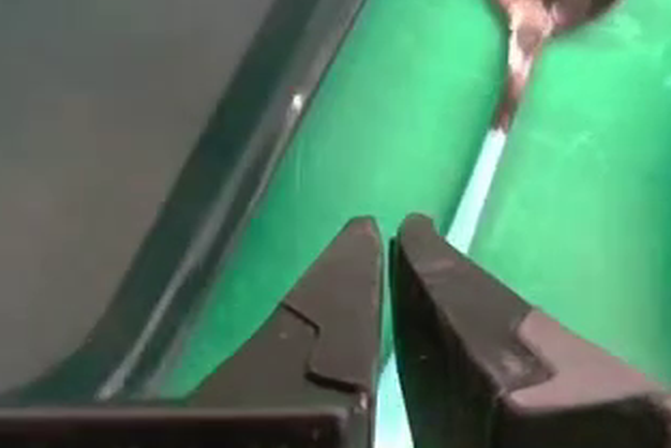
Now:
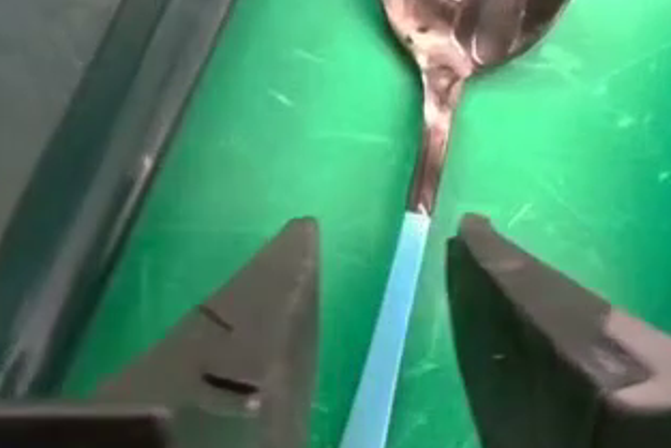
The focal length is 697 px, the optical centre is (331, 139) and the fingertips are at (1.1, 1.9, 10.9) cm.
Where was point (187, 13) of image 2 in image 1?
out of view
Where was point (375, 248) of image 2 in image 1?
[463, 154]
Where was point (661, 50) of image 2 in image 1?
out of view
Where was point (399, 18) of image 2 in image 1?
out of view
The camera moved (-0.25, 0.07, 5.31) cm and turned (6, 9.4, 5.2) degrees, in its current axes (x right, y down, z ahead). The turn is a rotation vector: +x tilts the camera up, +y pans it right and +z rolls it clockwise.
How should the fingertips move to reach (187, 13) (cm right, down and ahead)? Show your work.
In image 1: out of view, so can't triangulate
Estimated depth ≈ 13.3 cm
Right of the camera = (x - centre x) × depth / focal length = (187 - 331) × 13.3 / 697 = -2.7 cm
Down from the camera = (y - centre y) × depth / focal length = (13 - 139) × 13.3 / 697 = -2.4 cm
From the fingertips = (right, down, depth) - fingertips = (-2.7, -2.4, 13.3) - (1.1, 1.9, 10.9) = (-3.8, -4.3, 2.4) cm
Between the fingers? no
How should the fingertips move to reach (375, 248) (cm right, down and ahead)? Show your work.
In image 1: (463, 154)
Lens distortion: small
Without the rotation = (463, 154) rotated by (-6, -9.4, -5.2) degrees = (352, 220)
Shift in y = 220 - 248 = -28 px
Pixels from centre = 220 - 139 = 81 px
Depth = (focal length × move down - pixels from centre × move ahead) / shift = (697 × 0.07 - 81 × 5.31) / (-28) = (48.79 - 430.11) / (-28) = -381.32 / (-28) = 13.6 cm
Right of the camera = (x - centre x) × depth / focal length = (375 - 331) × 13.6 / 697 = 0.9 cm
Down from the camera = (y - centre y) × depth / focal length = (248 - 139) × 13.6 / 697 = 2.1 cm
From the fingertips = (right, down, depth) - fingertips = (0.9, 2.1, 13.6) - (1.1, 1.9, 10.9) = (-0.2, 0.2, 2.7) cm
Between the fingers? no
